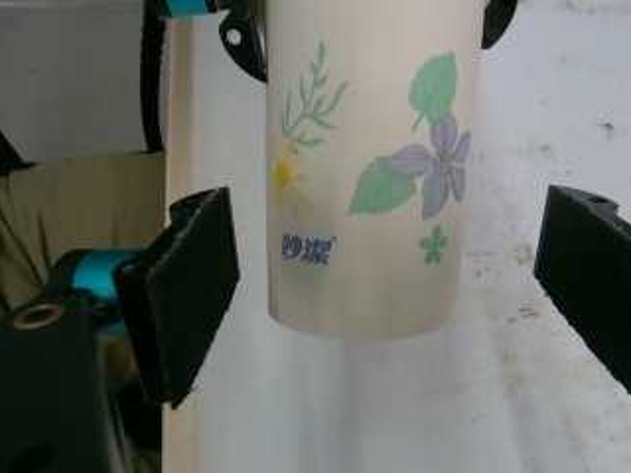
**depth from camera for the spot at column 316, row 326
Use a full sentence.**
Looking through the camera, the spot at column 316, row 326 is about 93 mm away.

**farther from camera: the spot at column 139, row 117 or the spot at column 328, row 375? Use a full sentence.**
Between the spot at column 139, row 117 and the spot at column 328, row 375, the one lying at greater depth is the spot at column 139, row 117.

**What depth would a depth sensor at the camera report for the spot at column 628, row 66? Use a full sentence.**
In this image, the depth of the spot at column 628, row 66 is roughly 285 mm.

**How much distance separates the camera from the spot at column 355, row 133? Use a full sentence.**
The camera sees the spot at column 355, row 133 at a depth of 82 mm.

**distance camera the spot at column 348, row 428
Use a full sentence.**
Looking through the camera, the spot at column 348, row 428 is about 186 mm away.

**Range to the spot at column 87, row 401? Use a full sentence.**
In camera coordinates, the spot at column 87, row 401 has a depth of 53 mm.

